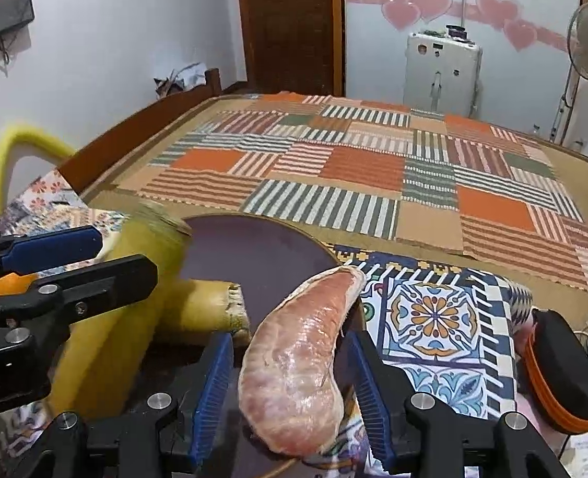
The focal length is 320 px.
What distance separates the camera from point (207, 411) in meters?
0.076

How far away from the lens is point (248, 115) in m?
1.037

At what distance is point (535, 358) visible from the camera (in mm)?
266

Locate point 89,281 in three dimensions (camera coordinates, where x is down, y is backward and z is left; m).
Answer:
(0.014, -0.097, 0.072)

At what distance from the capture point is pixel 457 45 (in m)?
1.183

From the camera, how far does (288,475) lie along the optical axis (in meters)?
0.122

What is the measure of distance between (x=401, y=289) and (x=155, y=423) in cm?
18.0

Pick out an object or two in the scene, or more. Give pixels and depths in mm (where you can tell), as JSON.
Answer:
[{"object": "peeled pink pomelo segment", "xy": [298, 365], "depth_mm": 129}, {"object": "black-and-orange case", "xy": [564, 374]}]

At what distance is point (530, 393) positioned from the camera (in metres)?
0.263

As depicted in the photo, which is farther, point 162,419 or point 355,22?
point 355,22

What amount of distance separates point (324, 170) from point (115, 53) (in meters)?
1.436

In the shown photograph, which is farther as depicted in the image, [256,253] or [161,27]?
[161,27]

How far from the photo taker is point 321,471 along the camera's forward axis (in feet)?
0.403

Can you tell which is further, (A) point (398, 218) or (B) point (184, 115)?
(B) point (184, 115)

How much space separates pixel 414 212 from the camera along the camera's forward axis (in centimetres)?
58.4

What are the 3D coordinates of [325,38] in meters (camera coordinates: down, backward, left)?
(-1.567, -2.170, -0.251)

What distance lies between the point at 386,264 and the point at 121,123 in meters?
0.904

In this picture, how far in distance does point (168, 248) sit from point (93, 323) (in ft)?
0.157
